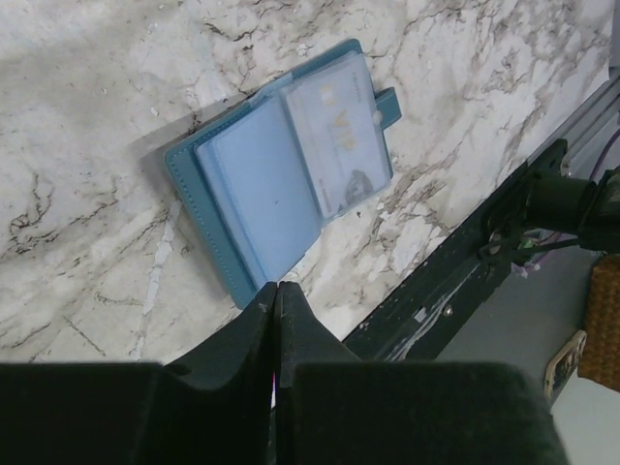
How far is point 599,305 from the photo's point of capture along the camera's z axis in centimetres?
79.0

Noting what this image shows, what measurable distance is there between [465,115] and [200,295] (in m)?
0.288

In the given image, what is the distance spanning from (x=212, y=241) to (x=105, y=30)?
0.353ft

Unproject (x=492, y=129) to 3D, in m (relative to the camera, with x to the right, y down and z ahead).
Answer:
(0.182, -0.103, 0.423)

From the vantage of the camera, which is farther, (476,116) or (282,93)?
(476,116)

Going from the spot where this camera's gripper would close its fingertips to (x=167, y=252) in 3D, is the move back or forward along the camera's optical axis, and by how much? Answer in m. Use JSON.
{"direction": "forward", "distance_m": 0.073}

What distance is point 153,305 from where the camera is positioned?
0.224 m

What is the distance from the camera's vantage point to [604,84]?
1.976 ft

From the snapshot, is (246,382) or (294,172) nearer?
(246,382)

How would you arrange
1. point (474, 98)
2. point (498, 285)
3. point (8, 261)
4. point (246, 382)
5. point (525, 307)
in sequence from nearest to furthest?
point (246, 382)
point (8, 261)
point (474, 98)
point (498, 285)
point (525, 307)

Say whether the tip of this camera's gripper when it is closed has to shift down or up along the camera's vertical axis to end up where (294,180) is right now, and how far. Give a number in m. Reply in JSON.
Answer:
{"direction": "up", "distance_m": 0.051}

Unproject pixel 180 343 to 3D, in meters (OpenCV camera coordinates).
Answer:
(-0.075, 0.064, 0.241)

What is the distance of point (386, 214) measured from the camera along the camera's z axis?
0.340 m

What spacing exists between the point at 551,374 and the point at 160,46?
819 millimetres

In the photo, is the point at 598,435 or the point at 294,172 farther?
the point at 598,435

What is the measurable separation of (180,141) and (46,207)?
69 millimetres

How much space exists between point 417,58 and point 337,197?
0.132 metres

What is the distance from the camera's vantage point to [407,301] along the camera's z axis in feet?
1.290

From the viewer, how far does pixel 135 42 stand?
18.8cm

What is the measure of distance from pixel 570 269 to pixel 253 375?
0.763 meters

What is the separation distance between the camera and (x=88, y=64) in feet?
0.583

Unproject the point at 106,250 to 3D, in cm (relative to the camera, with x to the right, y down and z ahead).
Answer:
(-9.9, 0.9, 20.0)

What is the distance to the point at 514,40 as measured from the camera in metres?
0.411

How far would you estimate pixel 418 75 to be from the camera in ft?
1.069

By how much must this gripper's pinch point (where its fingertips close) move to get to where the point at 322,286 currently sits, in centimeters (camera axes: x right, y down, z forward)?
(2.0, 1.9, 16.2)

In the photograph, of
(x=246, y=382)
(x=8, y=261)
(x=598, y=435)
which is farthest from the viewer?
(x=598, y=435)

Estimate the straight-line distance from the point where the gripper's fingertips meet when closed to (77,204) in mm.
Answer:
107
